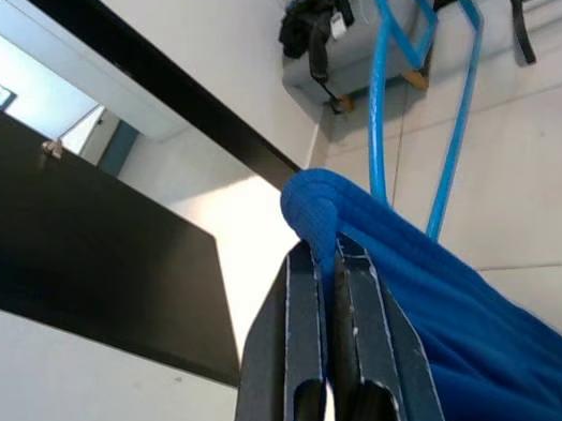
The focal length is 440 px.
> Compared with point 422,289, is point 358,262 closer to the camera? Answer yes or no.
Yes.
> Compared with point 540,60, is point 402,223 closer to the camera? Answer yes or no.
Yes.
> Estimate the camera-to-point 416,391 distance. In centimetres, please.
That's 6.8 centimetres.
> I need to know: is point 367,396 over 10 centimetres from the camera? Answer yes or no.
No.
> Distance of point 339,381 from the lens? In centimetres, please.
Maybe 7.5 centimetres.
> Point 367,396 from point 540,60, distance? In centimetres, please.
Around 144.9 centimetres, point to point.
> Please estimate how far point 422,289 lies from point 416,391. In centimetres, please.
It comes to 6.2 centimetres.
